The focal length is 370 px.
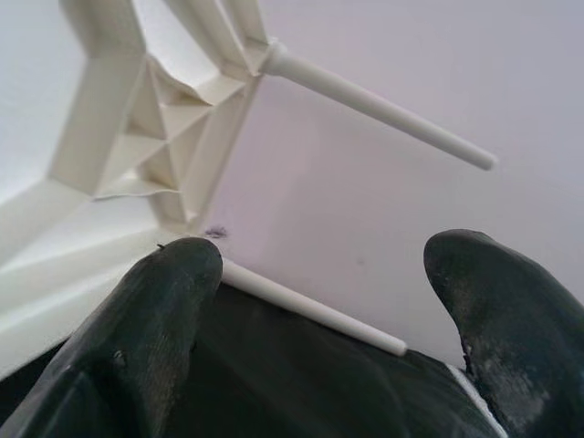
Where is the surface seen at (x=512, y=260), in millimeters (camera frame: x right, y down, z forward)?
(46, 10, 76)

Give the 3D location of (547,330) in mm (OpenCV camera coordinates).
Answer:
(44, 20, 64)

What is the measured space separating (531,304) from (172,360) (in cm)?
6.8

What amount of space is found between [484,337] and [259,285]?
0.410 meters

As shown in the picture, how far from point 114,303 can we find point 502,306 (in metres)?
0.075

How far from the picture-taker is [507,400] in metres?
0.067

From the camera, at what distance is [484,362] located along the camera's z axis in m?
0.072

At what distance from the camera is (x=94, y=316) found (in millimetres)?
66

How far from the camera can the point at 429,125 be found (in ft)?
1.426

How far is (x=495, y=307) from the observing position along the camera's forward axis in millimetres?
75

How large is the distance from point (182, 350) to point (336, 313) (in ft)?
1.442

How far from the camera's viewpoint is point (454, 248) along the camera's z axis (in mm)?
90

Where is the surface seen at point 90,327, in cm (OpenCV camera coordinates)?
(-3.4, 1.9, 6.3)

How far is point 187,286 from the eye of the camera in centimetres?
8.0

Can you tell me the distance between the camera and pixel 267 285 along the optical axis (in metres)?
0.475

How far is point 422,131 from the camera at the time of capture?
17.22 inches

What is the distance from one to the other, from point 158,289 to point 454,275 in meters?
0.067

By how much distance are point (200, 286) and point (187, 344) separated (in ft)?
0.044
